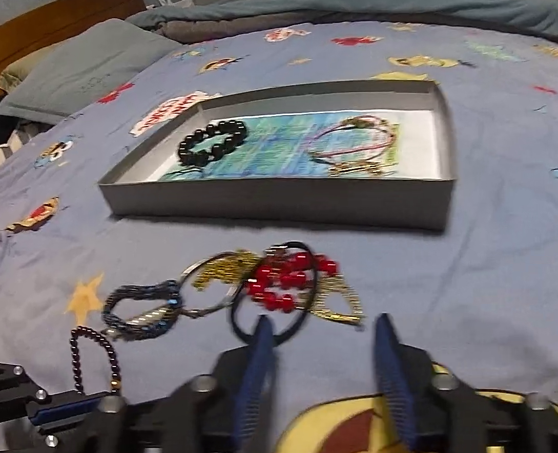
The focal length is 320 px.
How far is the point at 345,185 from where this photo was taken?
6.66 inches

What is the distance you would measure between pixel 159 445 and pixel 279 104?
351 mm

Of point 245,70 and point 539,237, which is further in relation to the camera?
point 245,70

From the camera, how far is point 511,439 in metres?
0.052

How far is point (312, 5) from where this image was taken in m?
0.958

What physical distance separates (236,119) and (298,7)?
2.994 feet

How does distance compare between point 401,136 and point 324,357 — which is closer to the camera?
point 324,357

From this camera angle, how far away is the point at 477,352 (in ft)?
0.349

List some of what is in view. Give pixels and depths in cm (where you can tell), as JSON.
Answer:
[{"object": "folded teal blanket", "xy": [376, 6], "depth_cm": 89.4}, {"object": "wooden headboard", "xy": [18, 40]}, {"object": "grey-blue pillow", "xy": [84, 70], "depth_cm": 81.5}, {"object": "bed", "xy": [503, 270], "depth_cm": 13.2}]

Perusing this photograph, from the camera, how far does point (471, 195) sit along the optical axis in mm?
182

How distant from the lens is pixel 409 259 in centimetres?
15.6

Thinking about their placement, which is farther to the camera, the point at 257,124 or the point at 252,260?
the point at 257,124

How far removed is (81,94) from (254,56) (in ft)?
1.690

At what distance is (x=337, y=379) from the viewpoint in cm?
11.9

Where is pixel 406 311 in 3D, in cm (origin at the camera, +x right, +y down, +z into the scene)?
(5.8, 3.9, 13.1)

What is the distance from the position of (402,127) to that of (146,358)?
0.278 meters

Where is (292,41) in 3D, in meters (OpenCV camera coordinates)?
(0.022, -0.507, 0.759)

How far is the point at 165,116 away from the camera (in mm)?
473
